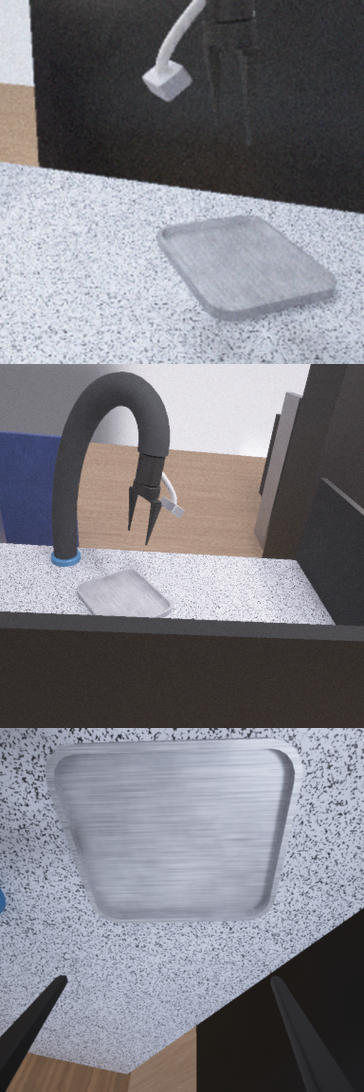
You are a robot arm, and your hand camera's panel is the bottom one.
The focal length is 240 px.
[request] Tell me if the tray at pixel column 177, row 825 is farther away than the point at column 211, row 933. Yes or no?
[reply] no
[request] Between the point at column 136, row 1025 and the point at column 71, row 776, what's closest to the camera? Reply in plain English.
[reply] The point at column 71, row 776 is the nearer one.
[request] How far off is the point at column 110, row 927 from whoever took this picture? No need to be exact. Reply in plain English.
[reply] Approximately 35 centimeters.
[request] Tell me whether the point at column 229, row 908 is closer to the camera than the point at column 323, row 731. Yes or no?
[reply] no
